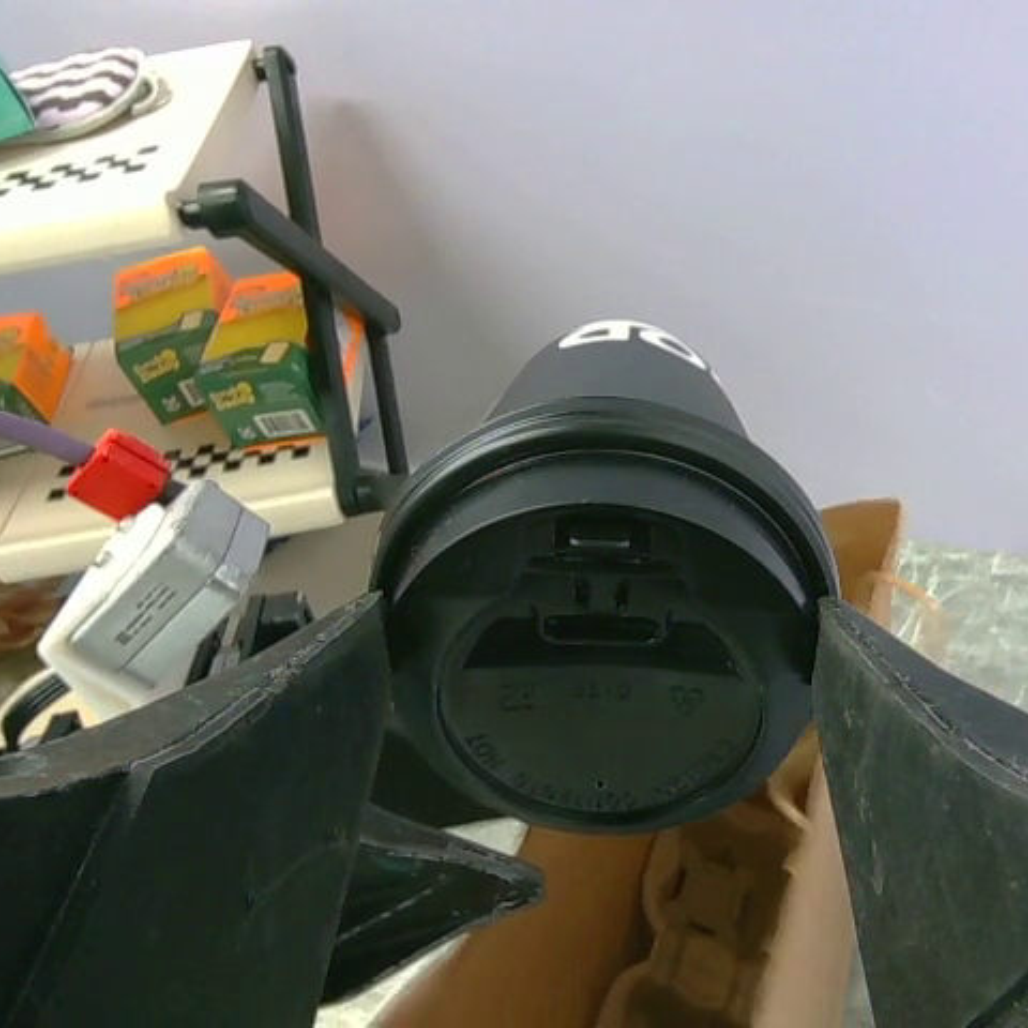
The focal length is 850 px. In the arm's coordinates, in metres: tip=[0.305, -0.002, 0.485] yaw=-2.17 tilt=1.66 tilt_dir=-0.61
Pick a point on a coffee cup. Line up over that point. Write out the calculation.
Coffee cup: pixel (596, 643)
Where the gripper would land: (602, 614)
Gap right in the picture ≈ -0.001 m
Gap up in the picture ≈ -0.006 m
Picture right, in the arm's axes = (cos(yaw), sin(yaw)) = (cos(-2.17), sin(-2.17)) = (-0.564, -0.826)
Picture up, in the arm's axes = (-sin(yaw), cos(yaw)) = (0.826, -0.564)
Move = gap right * picture right + gap up * picture up = -0.001 * (-0.564, -0.826) + (-0.006) * (0.826, -0.564) = (-0.004, 0.004) m
Target = tip + move = (0.305, -0.002) + (-0.004, 0.004) = (0.301, 0.002) m
Length of the move = sqrt((-0.004)^2 + 0.004^2) = 0.006 m
Lined up before moving (within 0.02 m)? 0.006 < 0.02, so yes
